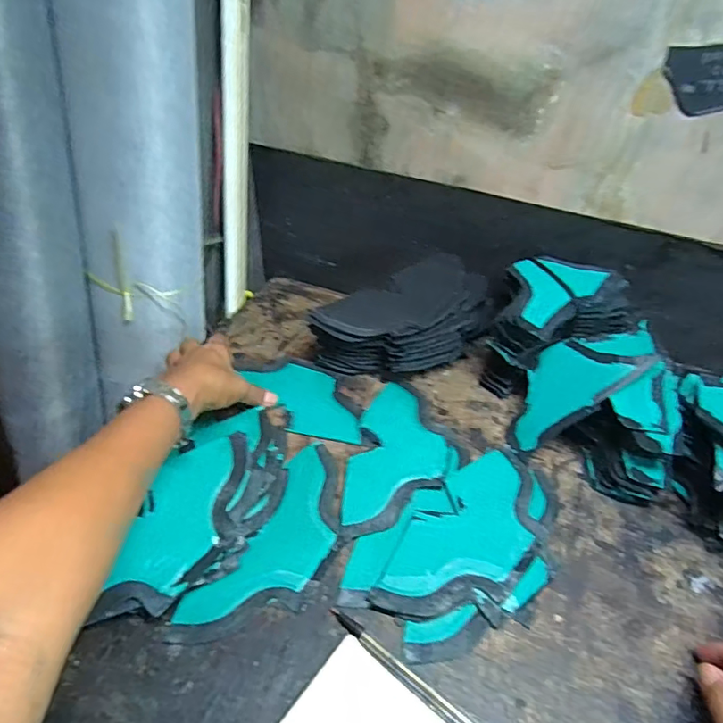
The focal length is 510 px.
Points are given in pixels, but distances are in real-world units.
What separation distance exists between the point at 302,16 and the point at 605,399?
1.658ft

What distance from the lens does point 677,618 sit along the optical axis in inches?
15.08

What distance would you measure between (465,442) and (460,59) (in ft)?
1.259

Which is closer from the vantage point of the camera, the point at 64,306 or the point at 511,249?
the point at 64,306

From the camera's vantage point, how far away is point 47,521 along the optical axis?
0.861 feet

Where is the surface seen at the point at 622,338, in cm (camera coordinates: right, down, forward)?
(25.5, -2.2, 50.1)

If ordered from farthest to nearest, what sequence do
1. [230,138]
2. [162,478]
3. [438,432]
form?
[230,138] → [438,432] → [162,478]

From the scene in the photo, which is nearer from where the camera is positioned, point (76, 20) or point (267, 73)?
point (76, 20)

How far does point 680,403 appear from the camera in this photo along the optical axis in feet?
1.446

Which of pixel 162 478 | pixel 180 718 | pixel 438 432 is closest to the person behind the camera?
pixel 180 718

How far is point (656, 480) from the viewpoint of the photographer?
17.02 inches

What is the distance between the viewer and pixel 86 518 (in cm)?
28.1

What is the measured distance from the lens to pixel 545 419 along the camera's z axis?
47.9 centimetres

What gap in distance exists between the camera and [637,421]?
16.81 inches

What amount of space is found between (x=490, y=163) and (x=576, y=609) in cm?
44.1

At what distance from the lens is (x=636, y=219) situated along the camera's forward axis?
0.529 m

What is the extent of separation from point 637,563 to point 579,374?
164mm

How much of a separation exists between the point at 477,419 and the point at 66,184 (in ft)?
1.532

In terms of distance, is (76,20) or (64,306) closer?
(76,20)

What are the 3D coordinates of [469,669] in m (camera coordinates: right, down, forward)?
(0.074, 0.213, 0.354)

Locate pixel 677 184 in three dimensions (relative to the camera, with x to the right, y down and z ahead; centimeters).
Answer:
(30.5, -17.1, 49.4)

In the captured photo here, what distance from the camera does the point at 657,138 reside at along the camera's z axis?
18.78 inches

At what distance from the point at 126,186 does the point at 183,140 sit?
7.0cm
